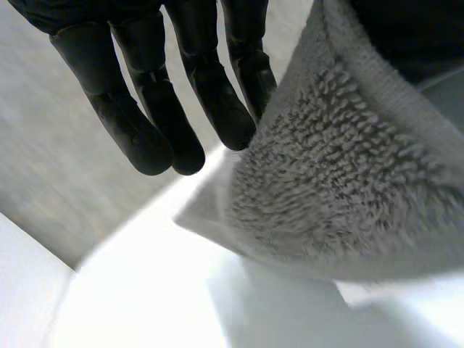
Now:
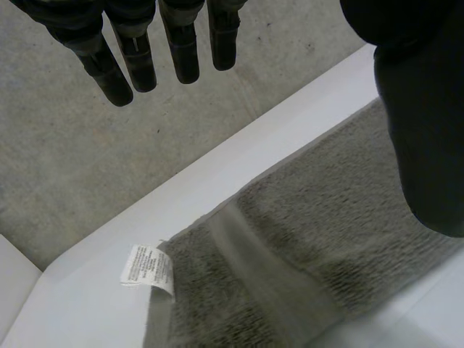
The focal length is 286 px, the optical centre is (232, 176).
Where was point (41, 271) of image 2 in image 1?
[73, 269]
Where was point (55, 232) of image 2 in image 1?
[82, 231]
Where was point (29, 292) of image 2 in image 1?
[65, 292]
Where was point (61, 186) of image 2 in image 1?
[84, 185]
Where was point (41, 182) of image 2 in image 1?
[64, 182]
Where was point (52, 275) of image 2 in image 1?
[85, 273]
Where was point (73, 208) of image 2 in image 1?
[98, 206]
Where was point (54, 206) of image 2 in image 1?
[79, 206]
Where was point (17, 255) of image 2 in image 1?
[49, 256]
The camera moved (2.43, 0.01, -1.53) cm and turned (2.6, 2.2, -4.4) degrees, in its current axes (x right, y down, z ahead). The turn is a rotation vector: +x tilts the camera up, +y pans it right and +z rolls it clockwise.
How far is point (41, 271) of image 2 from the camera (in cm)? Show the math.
Match in image 1: (73, 269)
Lens distortion: small
Corrected for the turn = (73, 269) rotated by (-2.6, -2.2, 4.4) degrees = (48, 272)
Shift in x = 48 - 41 = 7 px, too small to triangulate
Estimated depth ~ 56.2 cm
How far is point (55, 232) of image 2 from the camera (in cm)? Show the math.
Match in image 1: (82, 231)
Lens distortion: small
Corrected for the turn = (82, 231) rotated by (-2.6, -2.2, 4.4) degrees = (62, 233)
Shift in x = 62 - 55 = 7 px, too small to triangulate
Estimated depth ~ 58.1 cm
